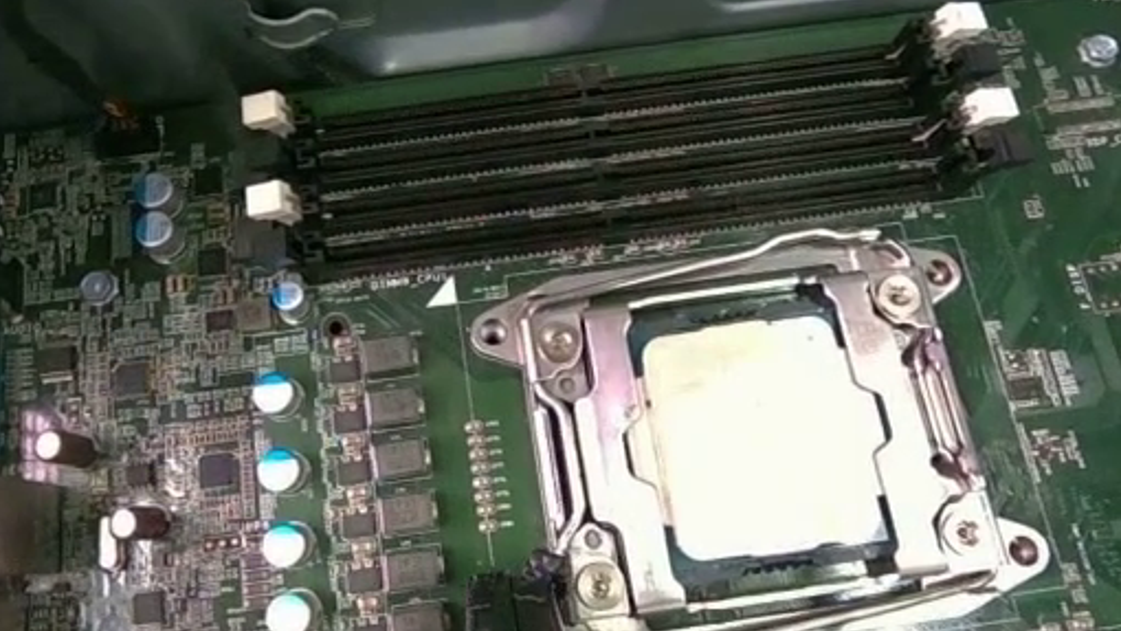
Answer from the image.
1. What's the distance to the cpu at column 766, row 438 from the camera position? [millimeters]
167 mm
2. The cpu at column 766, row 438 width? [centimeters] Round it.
5 cm
